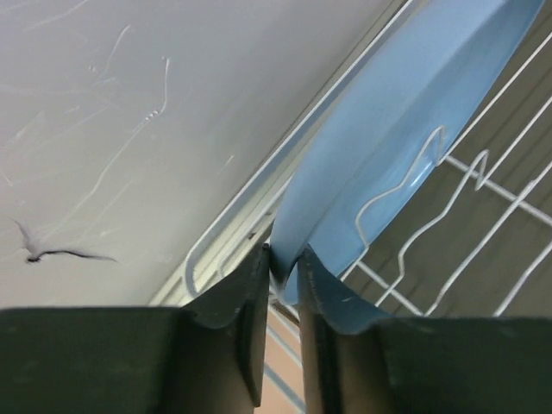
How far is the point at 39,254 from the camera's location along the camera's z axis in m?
0.23

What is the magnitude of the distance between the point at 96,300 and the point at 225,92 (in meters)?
0.22

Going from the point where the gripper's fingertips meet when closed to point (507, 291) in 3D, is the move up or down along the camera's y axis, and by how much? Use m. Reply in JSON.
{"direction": "down", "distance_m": 0.041}

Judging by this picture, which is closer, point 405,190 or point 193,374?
point 193,374

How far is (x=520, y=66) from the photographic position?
0.27 metres

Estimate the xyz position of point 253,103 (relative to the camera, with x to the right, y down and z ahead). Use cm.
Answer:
(-2.5, -9.4, 30.3)

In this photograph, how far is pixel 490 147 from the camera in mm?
265

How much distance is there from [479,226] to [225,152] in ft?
0.73

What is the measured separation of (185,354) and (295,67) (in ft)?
1.04

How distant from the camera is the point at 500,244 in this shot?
250 millimetres

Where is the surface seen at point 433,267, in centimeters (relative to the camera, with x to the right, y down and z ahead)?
(11.7, 4.6, 25.7)

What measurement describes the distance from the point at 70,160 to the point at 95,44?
72 mm

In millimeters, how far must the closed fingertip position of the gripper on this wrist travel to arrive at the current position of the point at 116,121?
143

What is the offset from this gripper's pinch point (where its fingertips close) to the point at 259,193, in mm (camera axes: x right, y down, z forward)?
(-22, -33, 189)

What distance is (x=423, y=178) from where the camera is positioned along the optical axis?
0.26 m

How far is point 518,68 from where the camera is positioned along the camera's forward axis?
0.897 feet

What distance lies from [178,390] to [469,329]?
3.1 cm

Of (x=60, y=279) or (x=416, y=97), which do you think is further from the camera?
(x=60, y=279)

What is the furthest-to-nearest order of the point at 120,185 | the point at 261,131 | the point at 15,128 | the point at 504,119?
1. the point at 261,131
2. the point at 504,119
3. the point at 120,185
4. the point at 15,128

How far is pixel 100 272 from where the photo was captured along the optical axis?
11.33 inches

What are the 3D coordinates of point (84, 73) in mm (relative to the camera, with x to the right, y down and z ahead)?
(-106, -73, 181)

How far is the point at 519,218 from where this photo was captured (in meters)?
0.25

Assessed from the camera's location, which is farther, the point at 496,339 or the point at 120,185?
the point at 120,185

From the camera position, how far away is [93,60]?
0.591 feet

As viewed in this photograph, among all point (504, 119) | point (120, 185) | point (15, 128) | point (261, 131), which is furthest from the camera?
point (261, 131)

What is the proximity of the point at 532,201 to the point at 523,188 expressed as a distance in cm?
1.1

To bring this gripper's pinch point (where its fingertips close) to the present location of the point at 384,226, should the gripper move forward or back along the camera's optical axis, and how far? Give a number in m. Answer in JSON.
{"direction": "forward", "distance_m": 0.112}
